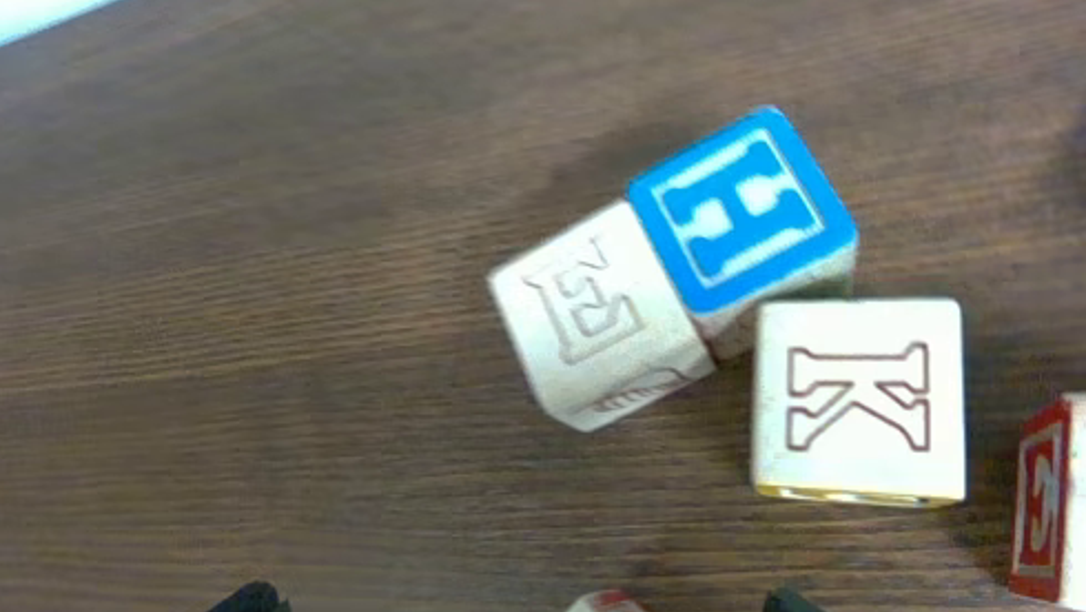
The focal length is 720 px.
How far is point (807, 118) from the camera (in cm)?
15.8
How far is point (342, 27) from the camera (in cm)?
21.9
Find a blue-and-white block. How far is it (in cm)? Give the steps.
Position in the image: (748, 225)
Edge pixels: (670, 275), (831, 186)
Size in pixels = √((831 − 670)² + (275 − 186)²) = 184 px
Physical size ≈ 3.1 cm
Distance = focal length × physical size ÷ size in pixels = 720 × 3.1 ÷ 184 = 12.1 cm
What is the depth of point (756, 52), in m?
0.17
